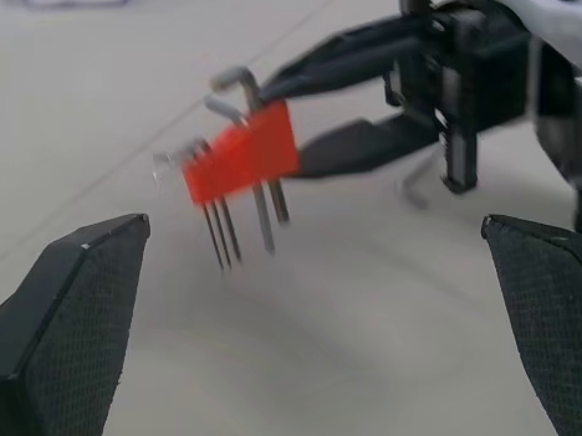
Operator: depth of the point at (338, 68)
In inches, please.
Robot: 7 inches
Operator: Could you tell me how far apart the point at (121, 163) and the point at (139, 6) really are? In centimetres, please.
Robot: 23 centimetres
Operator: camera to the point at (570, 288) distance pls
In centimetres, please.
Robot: 8 centimetres
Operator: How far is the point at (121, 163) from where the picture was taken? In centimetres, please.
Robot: 31 centimetres
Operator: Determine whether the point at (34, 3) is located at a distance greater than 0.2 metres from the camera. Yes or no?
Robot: yes
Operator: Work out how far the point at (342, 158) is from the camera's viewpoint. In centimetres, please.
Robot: 20 centimetres
